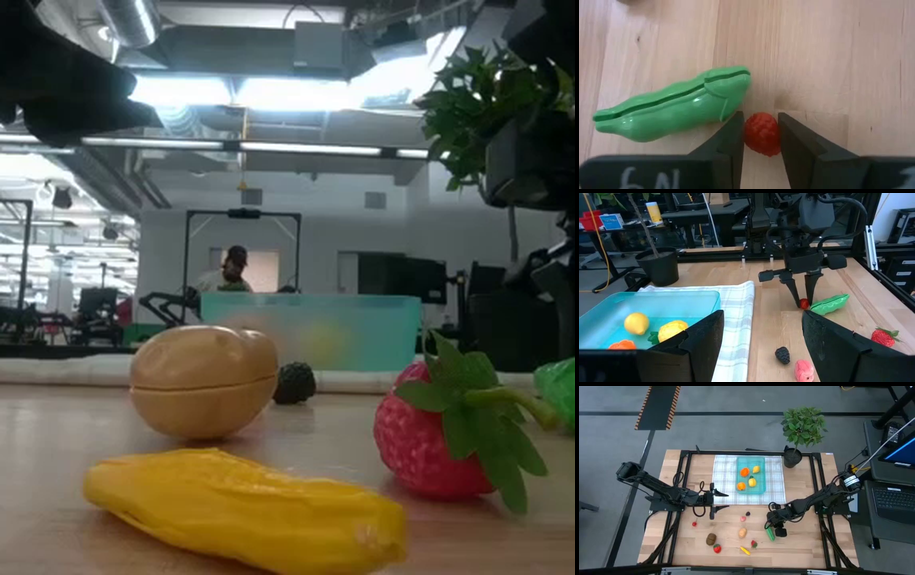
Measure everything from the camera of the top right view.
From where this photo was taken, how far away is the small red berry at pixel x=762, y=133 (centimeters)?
9.9 cm
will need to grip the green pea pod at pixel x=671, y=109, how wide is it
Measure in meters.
0.028 m
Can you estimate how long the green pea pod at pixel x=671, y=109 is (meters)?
0.092 m
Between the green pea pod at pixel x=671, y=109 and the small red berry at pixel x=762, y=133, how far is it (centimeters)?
5.5 cm
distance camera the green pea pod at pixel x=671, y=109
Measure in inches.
3.9 in
